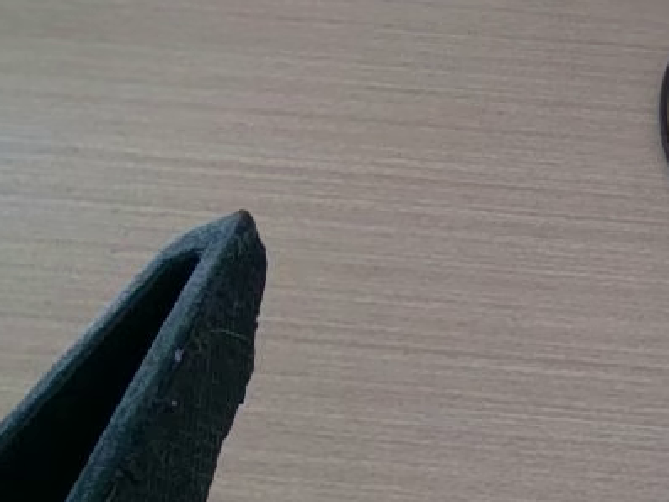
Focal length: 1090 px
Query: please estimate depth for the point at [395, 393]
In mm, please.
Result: around 321mm
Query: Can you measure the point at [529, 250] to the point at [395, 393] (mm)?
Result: around 67mm
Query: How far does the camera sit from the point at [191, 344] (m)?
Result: around 0.10m
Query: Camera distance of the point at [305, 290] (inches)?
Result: around 14in
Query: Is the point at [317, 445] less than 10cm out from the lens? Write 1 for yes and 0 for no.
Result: 0
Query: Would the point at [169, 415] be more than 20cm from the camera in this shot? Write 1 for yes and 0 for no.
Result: 0
